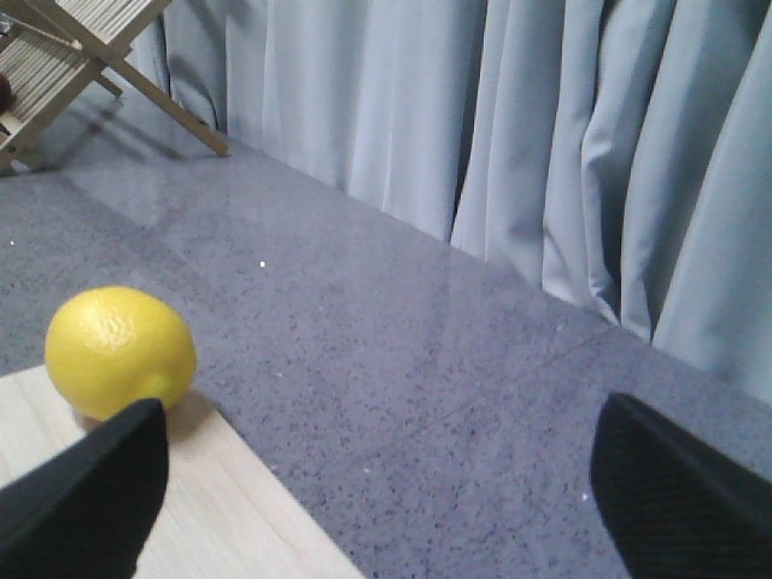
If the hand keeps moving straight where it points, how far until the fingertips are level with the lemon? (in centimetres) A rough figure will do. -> 15
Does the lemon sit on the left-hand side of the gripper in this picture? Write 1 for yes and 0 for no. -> 1
